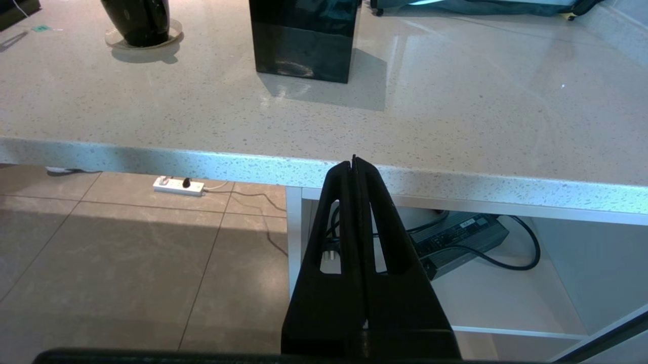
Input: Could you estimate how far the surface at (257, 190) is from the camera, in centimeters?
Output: 129.7 cm.
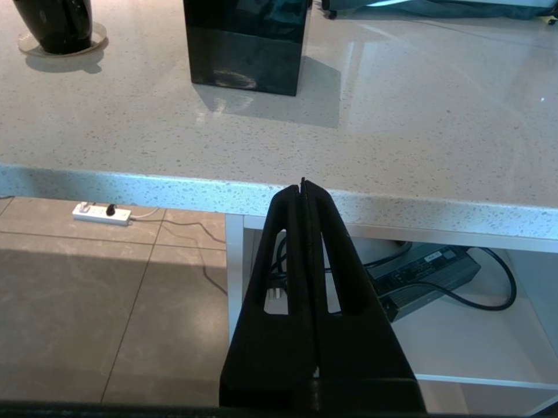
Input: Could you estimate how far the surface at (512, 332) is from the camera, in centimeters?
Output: 58.5 cm.
